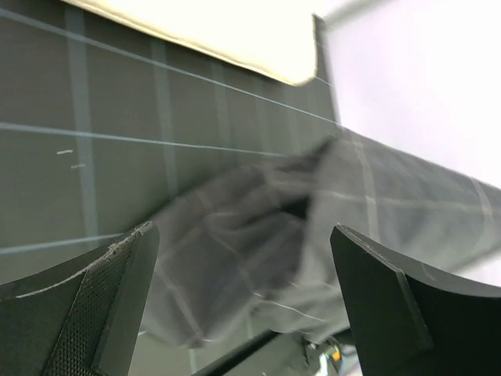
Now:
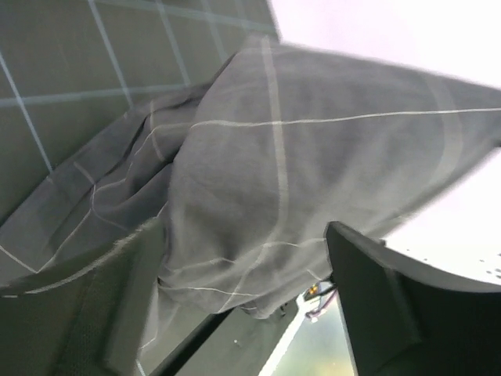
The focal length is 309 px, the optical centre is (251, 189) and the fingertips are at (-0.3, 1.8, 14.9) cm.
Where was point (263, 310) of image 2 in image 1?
[316, 335]
